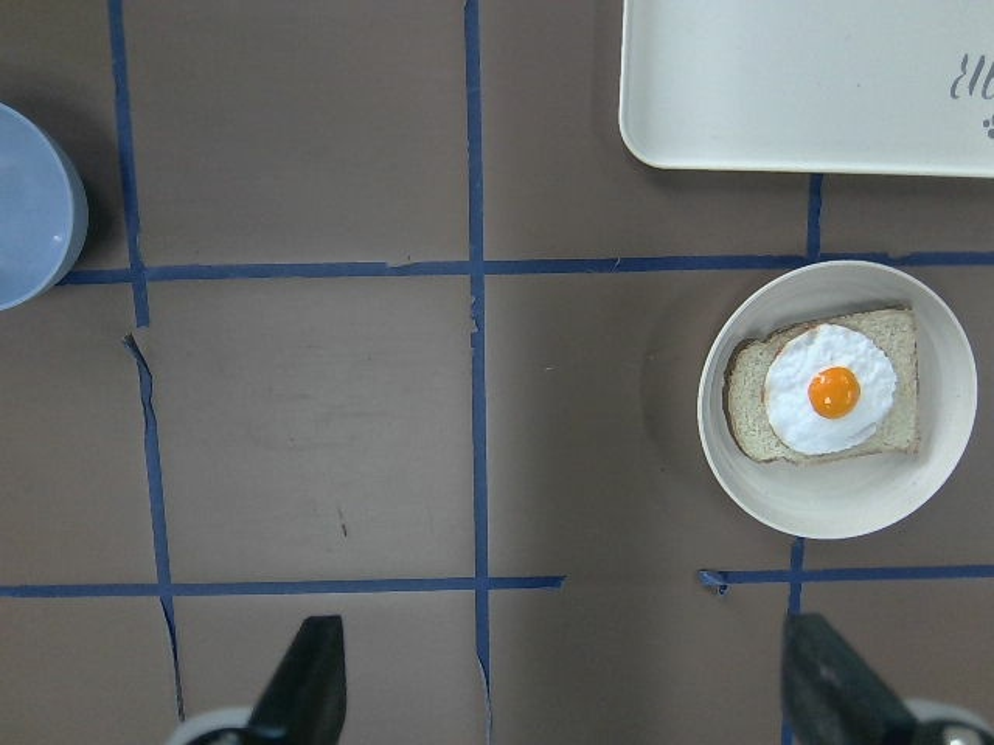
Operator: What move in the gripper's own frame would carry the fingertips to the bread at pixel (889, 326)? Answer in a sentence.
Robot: Getting the fingertips onto the bread requires moving 0.256 m right, 0.052 m up and 0.354 m forward.
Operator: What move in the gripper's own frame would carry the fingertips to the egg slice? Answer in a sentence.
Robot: Getting the fingertips onto the egg slice requires moving 0.212 m right, 0.011 m up and 0.342 m forward.
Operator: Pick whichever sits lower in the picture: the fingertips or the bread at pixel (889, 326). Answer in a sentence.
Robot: The fingertips are lower in the picture.
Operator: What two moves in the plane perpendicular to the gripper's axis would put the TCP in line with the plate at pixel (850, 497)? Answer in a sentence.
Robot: The alignment correction needed for the plate at pixel (850, 497) in the tool frame is 0.243 m right and 0.075 m down.
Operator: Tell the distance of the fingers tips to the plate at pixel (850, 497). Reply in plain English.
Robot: Straight-line range from the fingertips to the plate at pixel (850, 497): 0.448 m.
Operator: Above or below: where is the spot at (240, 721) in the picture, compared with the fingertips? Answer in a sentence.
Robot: The spot at (240, 721) appears below the fingertips in the picture.
